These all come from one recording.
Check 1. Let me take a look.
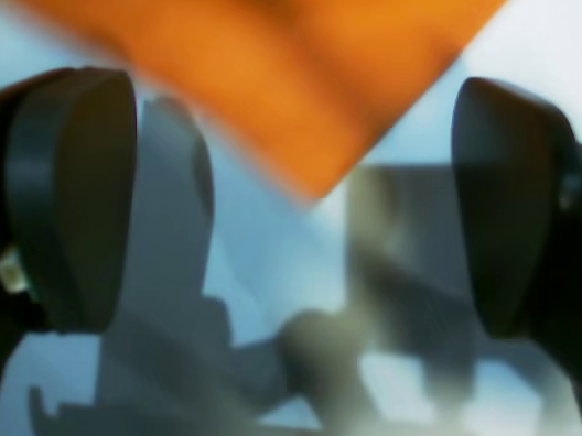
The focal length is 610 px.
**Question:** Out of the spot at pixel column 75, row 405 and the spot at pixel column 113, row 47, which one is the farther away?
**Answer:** The spot at pixel column 75, row 405.

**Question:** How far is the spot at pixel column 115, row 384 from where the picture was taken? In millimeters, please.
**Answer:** 149 mm.

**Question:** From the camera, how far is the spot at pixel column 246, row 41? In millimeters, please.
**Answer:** 122 mm.

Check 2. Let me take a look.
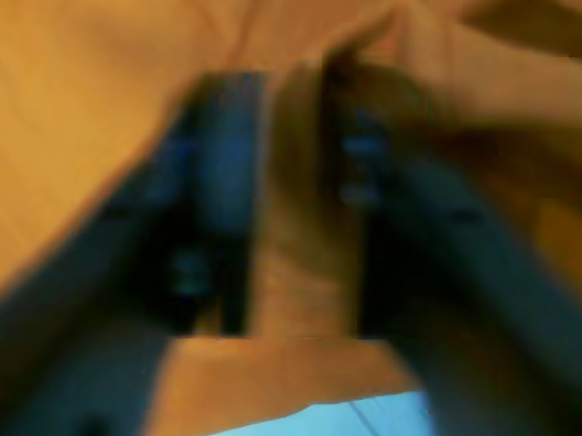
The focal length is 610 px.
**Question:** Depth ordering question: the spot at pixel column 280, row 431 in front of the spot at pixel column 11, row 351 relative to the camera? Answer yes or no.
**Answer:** No.

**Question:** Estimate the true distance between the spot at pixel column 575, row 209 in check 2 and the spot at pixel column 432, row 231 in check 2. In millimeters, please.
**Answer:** 74 mm.

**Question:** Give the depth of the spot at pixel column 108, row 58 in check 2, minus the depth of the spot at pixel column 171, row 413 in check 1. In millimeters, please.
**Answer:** 63 mm.

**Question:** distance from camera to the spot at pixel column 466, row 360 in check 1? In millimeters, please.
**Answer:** 126 mm.

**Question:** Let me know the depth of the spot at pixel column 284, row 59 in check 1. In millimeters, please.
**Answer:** 121 mm.

